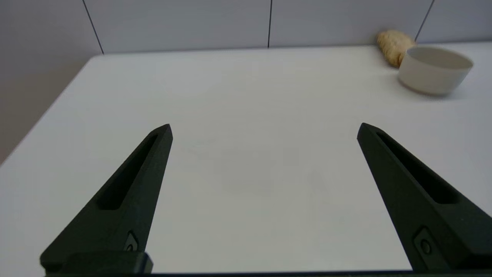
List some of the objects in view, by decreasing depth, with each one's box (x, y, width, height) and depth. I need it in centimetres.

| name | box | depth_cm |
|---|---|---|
| brown bread roll | [377, 30, 39, 38] | 56.2 |
| white bowl | [398, 46, 75, 49] | 44.4 |

